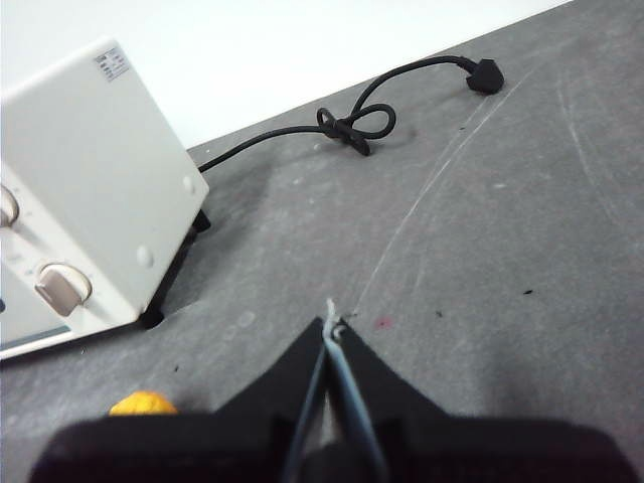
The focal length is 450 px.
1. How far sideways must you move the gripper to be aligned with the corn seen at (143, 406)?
About 10.8 centimeters to the left.
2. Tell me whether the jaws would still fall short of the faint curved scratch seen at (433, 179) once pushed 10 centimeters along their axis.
Yes.
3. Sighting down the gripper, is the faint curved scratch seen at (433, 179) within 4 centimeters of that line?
No.
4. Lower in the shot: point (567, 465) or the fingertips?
Point (567, 465) is lower in the shot.
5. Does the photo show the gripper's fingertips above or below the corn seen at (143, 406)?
In the photo, the gripper's fingertips are above the corn seen at (143, 406).
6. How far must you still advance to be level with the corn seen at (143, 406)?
Around 9.8 centimeters to go.
